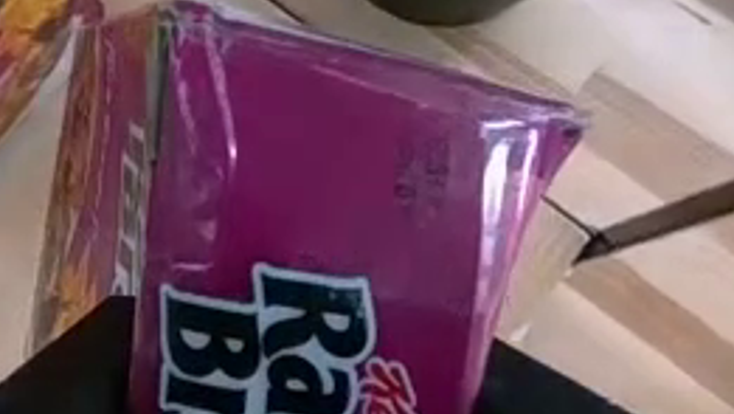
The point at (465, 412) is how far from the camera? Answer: 8.3cm
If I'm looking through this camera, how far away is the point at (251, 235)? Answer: 7.7cm
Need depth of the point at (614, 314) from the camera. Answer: 32.3cm
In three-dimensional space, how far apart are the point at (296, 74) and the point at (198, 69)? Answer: 0.8cm
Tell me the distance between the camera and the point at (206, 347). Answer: 7.6cm
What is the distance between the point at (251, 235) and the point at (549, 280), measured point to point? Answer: 20.6cm
